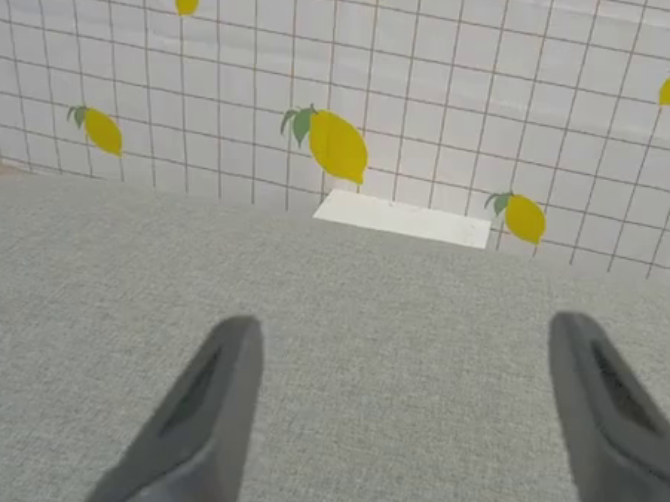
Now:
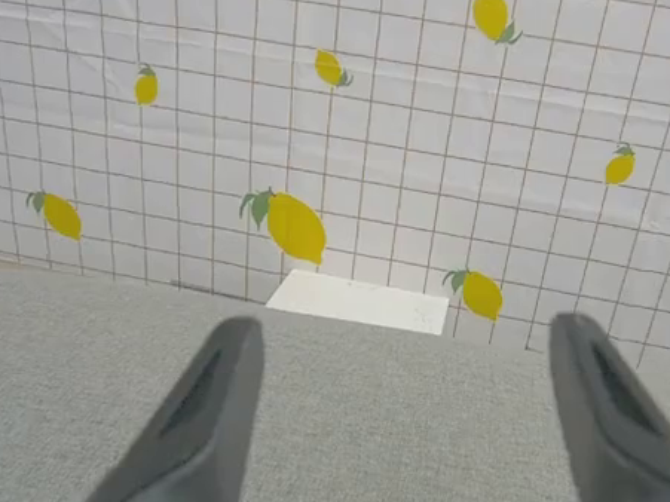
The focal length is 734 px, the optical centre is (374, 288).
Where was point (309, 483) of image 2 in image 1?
[370, 385]
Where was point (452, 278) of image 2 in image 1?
[495, 201]
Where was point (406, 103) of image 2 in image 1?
[454, 16]
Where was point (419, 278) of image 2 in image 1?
[461, 200]
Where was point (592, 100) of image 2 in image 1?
[650, 15]
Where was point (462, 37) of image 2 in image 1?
out of view
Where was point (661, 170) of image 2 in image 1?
out of view
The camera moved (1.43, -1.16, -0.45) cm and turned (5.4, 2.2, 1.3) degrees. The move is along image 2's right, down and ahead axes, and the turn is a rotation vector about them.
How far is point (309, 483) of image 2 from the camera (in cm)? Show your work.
Same point in image 1: (370, 385)
Lens distortion: small
Corrected for the turn = (370, 385) rotated by (-5.4, -2.2, -1.3) degrees = (345, 457)
Shift in x = 345 − 309 = 36 px
Pixels from centre = 345 − 374 = -29 px
Depth = (focal length × move right − pixels from centre × move ahead) / shift = (734 × 1.43 − (-29) × (-0.45)) / 36 = (1049.62 − 13.05) / 36 = 1036.57 / 36 = 28.8 cm
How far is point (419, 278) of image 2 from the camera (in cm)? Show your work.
Same point in image 1: (461, 200)
Lens distortion: small
Corrected for the turn = (461, 200) rotated by (-5.4, -2.2, -1.3) degrees = (431, 268)
Shift in x = 431 − 419 = 12 px
Pixels from centre = 431 − 374 = 57 px
Depth = (focal length × move right − pixels from centre × move ahead) / shift = (734 × 1.43 − 57 × (-0.45)) / 12 = (1049.62 − (-25.65)) / 12 = 1075.27 / 12 = 89.6 cm
